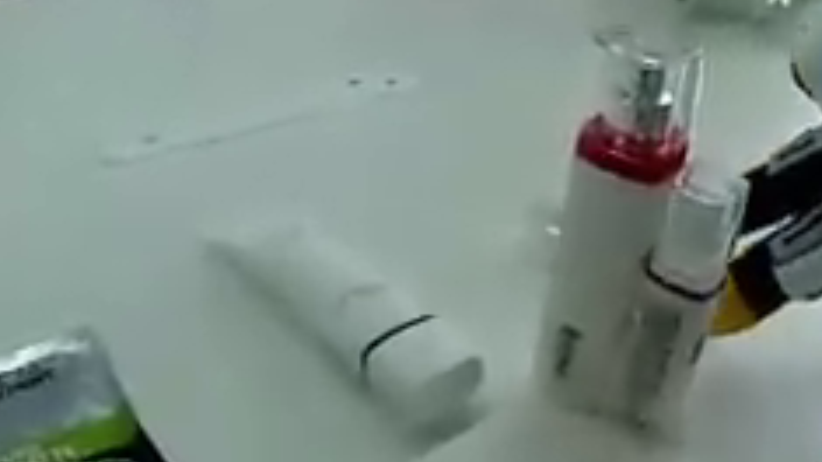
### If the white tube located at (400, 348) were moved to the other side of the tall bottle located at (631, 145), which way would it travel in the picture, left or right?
Right

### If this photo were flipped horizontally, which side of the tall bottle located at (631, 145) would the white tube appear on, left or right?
Right

